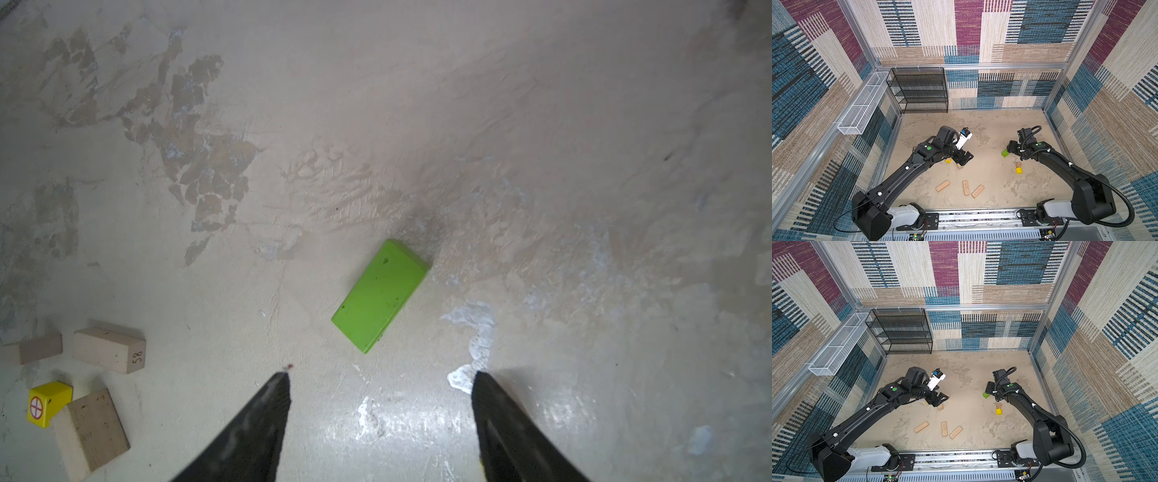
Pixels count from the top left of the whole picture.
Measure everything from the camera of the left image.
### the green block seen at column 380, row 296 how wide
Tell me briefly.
Roughly 30 mm.

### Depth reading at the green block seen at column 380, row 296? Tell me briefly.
Roughly 162 mm from the viewpoint.

